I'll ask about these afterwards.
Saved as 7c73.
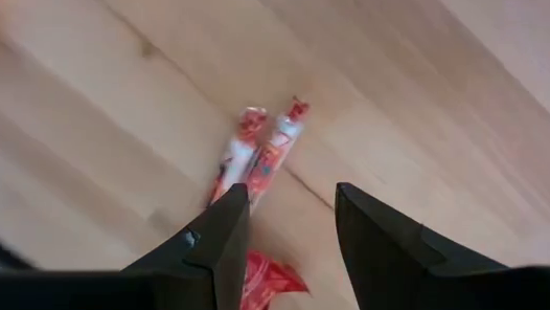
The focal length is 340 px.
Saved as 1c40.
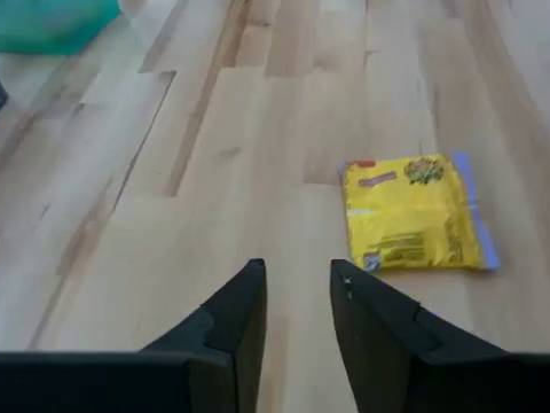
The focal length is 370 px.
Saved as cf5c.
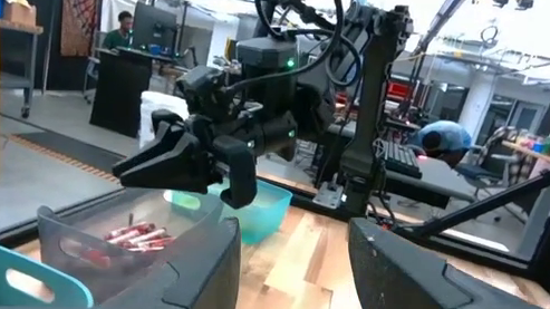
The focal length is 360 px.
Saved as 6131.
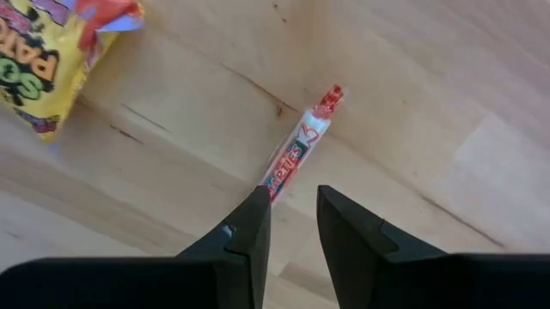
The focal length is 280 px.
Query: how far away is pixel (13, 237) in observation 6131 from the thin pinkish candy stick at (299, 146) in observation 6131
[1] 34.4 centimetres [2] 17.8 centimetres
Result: 2
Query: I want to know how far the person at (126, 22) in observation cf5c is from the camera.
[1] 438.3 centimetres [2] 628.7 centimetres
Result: 1
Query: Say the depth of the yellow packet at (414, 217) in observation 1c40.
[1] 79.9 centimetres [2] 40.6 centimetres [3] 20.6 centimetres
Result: 3
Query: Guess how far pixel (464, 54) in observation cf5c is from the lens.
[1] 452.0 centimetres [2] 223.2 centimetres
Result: 1
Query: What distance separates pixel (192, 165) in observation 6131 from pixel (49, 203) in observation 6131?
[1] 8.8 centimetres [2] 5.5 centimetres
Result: 1
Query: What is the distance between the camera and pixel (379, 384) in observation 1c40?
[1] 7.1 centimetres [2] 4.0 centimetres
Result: 1
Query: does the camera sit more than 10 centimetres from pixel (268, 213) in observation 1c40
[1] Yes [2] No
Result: 1
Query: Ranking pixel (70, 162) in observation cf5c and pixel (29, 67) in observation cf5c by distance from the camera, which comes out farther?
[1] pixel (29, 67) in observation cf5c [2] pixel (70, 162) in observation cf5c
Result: 1
